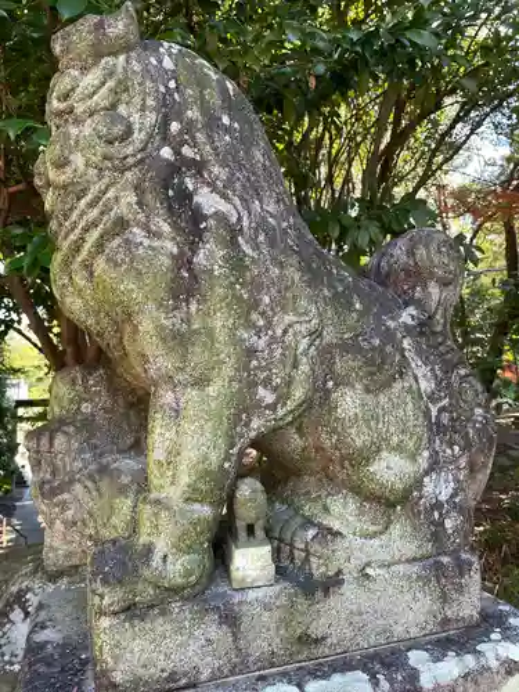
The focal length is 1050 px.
| viewer distance to the stone base block located at (x=251, y=563) (feet) | 5.3 |
